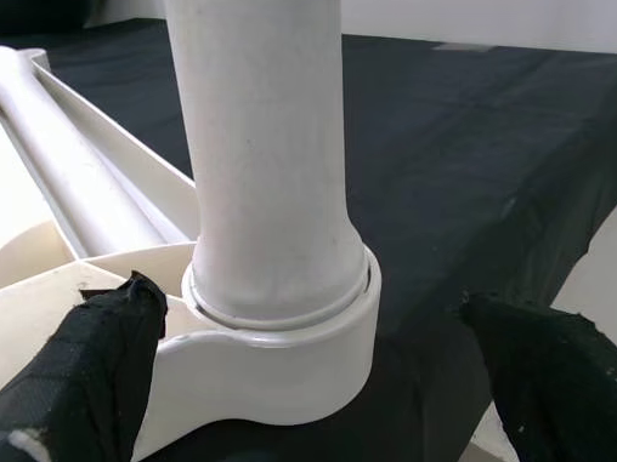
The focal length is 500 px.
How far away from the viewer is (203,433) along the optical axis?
0.144m

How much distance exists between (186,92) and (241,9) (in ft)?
0.089

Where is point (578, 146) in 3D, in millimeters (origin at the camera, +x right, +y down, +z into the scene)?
(184, -58, 344)

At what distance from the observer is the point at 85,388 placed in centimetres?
6.3

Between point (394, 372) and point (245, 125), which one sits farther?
point (394, 372)

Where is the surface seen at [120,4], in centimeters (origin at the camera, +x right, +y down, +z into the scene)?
(-35.6, -43.1, 93.2)

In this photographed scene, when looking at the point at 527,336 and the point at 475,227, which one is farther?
the point at 475,227

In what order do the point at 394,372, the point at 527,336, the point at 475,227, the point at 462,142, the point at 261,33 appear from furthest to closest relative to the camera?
the point at 462,142 > the point at 475,227 > the point at 394,372 > the point at 261,33 > the point at 527,336

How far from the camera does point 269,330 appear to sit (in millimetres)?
140

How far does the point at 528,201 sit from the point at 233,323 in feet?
0.700

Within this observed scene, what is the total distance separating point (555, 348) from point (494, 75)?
0.443m

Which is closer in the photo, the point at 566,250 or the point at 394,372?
the point at 394,372

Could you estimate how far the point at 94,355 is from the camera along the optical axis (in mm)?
68

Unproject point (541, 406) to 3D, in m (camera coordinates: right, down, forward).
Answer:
(0.037, 0.028, 0.079)

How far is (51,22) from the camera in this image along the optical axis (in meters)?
0.833

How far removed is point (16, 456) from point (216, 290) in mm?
89

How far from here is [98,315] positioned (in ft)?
0.255

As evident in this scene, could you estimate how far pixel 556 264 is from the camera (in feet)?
1.098

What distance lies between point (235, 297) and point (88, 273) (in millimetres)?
56

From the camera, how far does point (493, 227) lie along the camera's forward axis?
26.3 cm

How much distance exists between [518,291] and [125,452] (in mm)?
250

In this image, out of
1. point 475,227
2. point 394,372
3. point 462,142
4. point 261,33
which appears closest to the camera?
point 261,33

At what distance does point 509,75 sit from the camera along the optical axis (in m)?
0.464
